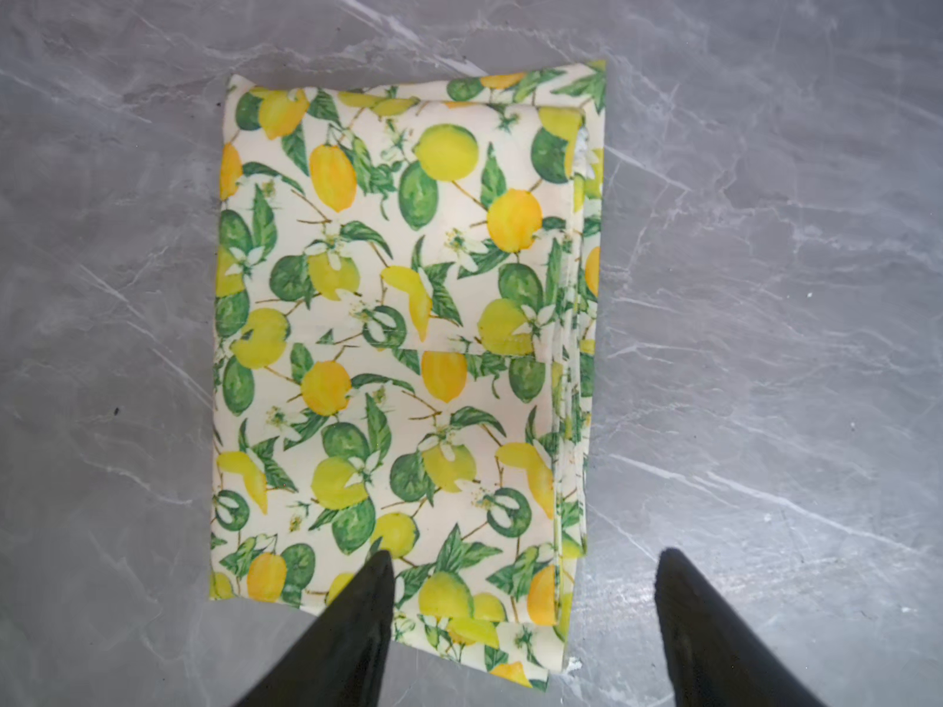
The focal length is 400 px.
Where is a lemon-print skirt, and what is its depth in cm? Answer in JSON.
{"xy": [409, 254], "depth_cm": 17.0}
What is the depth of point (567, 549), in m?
0.166
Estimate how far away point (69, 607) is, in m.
0.232
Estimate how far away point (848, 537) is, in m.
0.160
